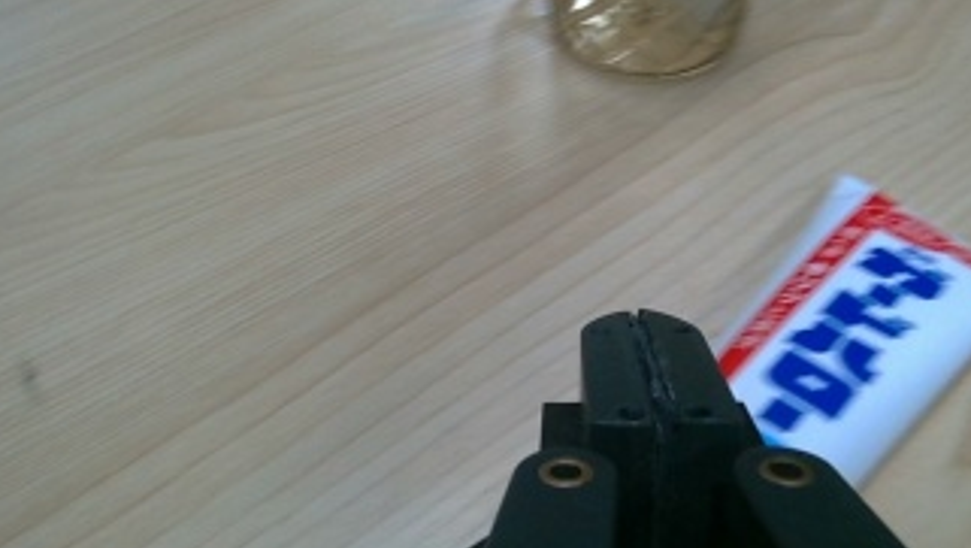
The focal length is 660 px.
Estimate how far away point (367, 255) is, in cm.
19.6
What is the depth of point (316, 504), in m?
0.163
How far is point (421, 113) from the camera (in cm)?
22.1
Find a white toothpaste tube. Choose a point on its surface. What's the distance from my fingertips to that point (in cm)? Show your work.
Where the fingertips would meet: pixel (625, 367), depth ≈ 11.2 cm
White toothpaste tube: pixel (884, 307), depth ≈ 18.2 cm
Forward = object depth - fingertip depth = 18.2 - 11.2 = 7.0 cm
Right of the fingertips ≈ 7.9 cm
Down from the fingertips ≈ -1.3 cm
Straight-line distance = √(forward² + right² + down²) = √(7.0² + 7.9² + (-1.3)²) = 10.6 cm
